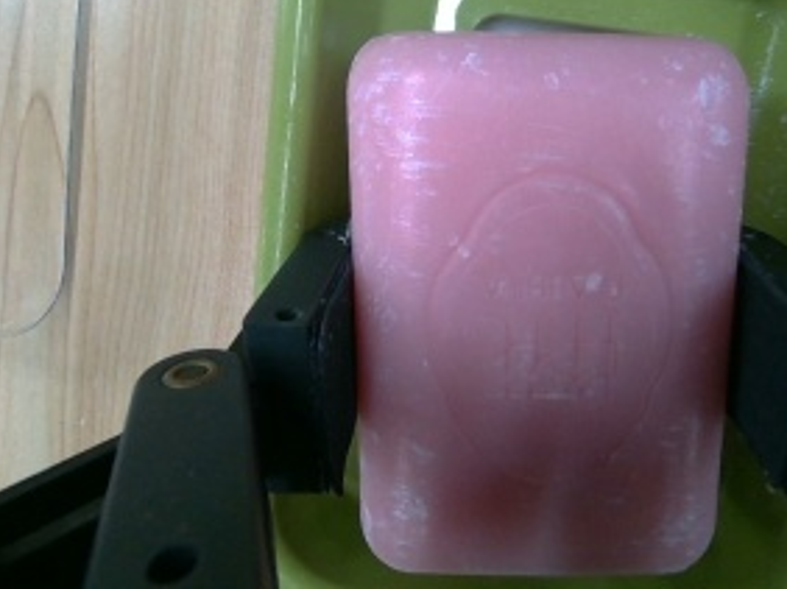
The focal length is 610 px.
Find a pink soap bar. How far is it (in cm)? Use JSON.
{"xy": [551, 146], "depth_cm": 6.5}
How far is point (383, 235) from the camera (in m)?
0.068
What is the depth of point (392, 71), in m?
0.065
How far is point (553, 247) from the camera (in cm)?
6.7
